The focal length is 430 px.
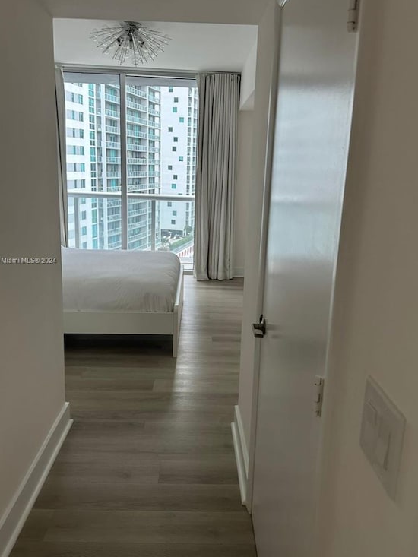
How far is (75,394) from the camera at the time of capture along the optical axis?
118 inches

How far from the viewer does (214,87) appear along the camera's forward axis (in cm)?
548

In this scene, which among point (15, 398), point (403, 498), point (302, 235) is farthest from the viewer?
point (15, 398)

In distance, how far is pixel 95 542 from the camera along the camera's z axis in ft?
6.01

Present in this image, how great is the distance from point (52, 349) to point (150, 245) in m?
4.08

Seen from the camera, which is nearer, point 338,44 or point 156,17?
point 338,44

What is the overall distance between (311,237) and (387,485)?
591 mm

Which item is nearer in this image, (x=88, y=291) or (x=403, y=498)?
(x=403, y=498)

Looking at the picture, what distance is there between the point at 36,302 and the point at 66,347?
1845mm

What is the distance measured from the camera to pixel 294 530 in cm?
120

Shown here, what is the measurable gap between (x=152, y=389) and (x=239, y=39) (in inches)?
128

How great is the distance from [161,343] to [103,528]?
6.86 ft

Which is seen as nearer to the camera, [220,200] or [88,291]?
[88,291]

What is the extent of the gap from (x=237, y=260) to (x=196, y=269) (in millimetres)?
660

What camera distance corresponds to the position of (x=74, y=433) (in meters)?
2.56

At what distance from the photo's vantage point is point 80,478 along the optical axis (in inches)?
86.5

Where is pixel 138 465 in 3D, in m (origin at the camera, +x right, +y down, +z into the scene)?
(-0.38, 1.00, 2.31)

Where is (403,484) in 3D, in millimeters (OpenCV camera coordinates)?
(272, 288, 616)

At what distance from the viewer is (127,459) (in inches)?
92.9

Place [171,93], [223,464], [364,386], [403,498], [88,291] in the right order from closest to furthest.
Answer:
[403,498] < [364,386] < [223,464] < [88,291] < [171,93]

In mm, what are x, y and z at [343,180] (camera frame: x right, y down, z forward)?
(263, -193, 837)

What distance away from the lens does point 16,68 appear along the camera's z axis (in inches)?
67.1

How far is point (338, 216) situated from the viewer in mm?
859
